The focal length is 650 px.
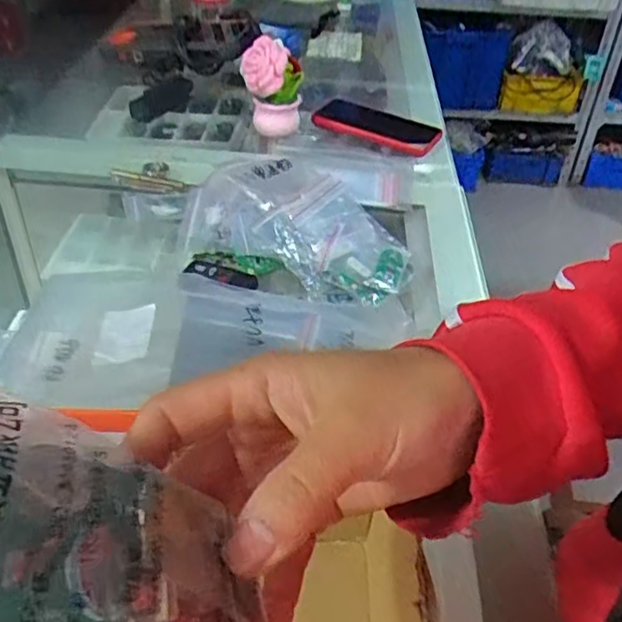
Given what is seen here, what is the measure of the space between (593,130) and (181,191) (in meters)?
2.091

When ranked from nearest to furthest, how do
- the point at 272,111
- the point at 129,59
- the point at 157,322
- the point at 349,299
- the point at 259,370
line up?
1. the point at 259,370
2. the point at 157,322
3. the point at 349,299
4. the point at 272,111
5. the point at 129,59

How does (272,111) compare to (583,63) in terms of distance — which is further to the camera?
(583,63)

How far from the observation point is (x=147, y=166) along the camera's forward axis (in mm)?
673

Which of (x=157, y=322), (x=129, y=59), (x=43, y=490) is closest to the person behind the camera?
(x=43, y=490)

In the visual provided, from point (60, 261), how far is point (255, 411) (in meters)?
0.708

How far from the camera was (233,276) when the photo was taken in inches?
21.17

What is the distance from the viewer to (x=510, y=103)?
2.185m

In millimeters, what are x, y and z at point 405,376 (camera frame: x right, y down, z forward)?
(31, 21, 208)

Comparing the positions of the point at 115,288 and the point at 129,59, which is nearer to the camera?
the point at 115,288

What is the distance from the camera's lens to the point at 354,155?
728 millimetres

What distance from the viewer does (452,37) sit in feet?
6.493

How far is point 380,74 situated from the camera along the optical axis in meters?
1.448

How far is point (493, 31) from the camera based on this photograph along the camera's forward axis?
82.08 inches

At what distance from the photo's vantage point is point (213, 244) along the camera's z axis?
59.0 cm

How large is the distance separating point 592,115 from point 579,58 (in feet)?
0.716

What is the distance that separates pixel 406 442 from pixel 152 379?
0.863 feet

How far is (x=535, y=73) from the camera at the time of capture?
218.9cm

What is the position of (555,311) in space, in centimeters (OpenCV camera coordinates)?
(9.8, 0.0, 25.7)

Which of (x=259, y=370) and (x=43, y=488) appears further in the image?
(x=259, y=370)

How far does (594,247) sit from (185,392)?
8.353 ft

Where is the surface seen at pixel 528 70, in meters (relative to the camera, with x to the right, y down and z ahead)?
(0.738, -0.815, 2.177)

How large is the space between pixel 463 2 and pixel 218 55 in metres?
1.466
